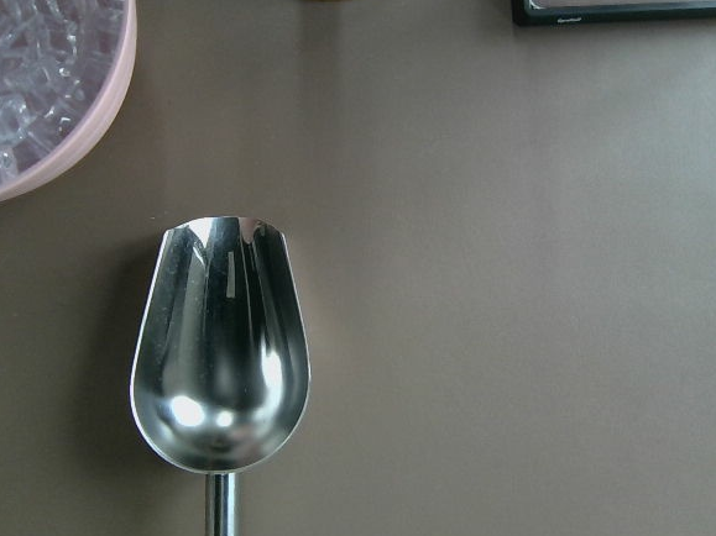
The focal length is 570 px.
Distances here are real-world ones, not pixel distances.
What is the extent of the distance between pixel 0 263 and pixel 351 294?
8.49 inches

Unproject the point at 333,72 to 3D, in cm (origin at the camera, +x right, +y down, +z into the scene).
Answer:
(-1.6, -12.7, 37.0)

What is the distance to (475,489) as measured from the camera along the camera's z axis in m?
0.371

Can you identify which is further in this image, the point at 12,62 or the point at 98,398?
the point at 98,398

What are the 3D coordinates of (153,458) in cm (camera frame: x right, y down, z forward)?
(-12.6, 11.8, 35.2)

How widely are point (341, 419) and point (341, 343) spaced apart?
0.048 metres

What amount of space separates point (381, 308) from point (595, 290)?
0.144m

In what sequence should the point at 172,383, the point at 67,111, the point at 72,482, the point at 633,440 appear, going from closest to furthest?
1. the point at 67,111
2. the point at 172,383
3. the point at 72,482
4. the point at 633,440

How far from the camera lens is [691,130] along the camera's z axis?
392mm

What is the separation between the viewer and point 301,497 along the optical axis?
360mm

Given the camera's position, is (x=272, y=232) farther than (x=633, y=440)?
No

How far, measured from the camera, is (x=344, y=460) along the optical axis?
1.192ft

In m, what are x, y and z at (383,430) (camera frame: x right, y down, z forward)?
(0.017, 0.104, 0.366)

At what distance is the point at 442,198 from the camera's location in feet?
1.228

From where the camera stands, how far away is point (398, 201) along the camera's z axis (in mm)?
371

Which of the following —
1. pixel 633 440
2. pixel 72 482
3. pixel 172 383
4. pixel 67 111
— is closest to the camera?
pixel 67 111

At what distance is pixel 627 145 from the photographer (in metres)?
0.387

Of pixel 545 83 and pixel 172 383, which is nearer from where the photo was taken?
pixel 172 383

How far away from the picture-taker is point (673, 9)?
1.254 feet

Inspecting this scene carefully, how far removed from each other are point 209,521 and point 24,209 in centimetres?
21.7

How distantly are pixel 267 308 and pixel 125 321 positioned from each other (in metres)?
0.091

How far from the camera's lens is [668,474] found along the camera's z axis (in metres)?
0.384

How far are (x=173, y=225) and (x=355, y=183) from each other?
11.8 centimetres
